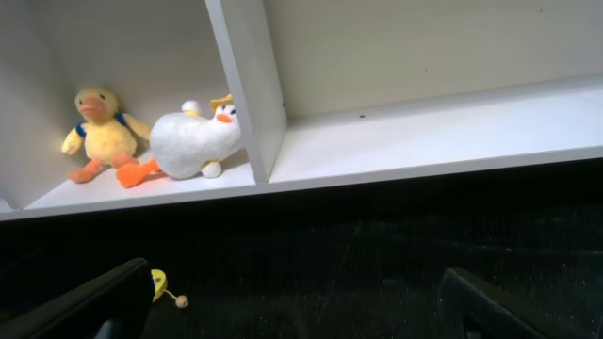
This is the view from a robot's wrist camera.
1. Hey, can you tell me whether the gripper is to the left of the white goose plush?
no
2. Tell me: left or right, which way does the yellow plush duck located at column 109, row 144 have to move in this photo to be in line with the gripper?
right
